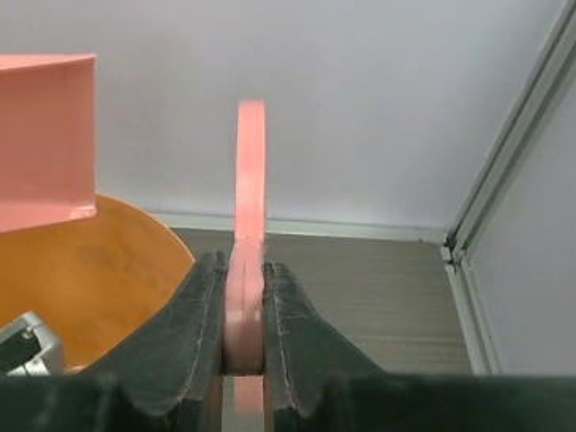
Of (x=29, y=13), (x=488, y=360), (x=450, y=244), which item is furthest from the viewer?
(x=450, y=244)

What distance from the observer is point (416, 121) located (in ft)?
2.33

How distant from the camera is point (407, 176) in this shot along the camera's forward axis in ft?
2.55

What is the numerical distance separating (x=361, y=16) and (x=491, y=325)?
39.5 cm

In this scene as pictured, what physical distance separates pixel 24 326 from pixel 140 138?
46.6 cm

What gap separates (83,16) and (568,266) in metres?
0.53

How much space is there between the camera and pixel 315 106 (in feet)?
2.27

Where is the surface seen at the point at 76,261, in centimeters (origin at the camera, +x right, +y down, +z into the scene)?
(-18.6, 4.0, 53.8)

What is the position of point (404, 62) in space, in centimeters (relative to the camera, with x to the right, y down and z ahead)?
(12.1, -16.1, 65.1)

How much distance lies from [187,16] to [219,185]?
240mm

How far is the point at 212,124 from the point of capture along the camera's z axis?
2.320 feet

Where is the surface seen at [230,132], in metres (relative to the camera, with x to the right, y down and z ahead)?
(-0.068, -0.098, 0.716)

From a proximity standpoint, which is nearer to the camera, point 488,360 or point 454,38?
point 454,38

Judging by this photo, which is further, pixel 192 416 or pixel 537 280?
pixel 537 280

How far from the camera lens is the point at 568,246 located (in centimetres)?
61.2

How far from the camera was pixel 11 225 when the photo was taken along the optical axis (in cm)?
37.8

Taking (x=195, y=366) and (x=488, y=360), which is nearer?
(x=195, y=366)

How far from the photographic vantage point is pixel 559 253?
626mm

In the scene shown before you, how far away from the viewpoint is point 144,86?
0.66 meters

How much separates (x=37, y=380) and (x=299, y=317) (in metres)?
0.07

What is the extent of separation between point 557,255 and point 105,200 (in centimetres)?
44.0

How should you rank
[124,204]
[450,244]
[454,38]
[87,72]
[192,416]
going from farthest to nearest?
[450,244]
[454,38]
[124,204]
[87,72]
[192,416]

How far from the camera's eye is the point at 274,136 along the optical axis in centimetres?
72.5
